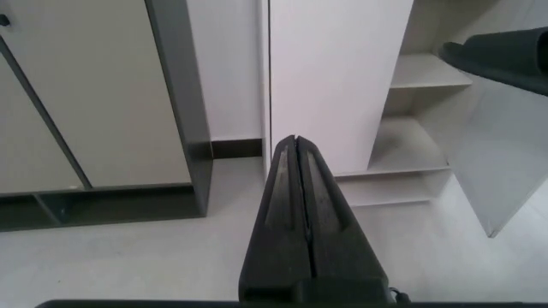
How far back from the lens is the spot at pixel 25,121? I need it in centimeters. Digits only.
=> 51.4
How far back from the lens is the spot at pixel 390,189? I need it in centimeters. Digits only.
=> 78.8
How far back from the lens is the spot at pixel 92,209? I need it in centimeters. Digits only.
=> 73.4
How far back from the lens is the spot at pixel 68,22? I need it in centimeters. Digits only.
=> 41.8
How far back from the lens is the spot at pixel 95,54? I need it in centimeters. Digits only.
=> 45.1
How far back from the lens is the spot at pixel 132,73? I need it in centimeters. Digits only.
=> 47.7
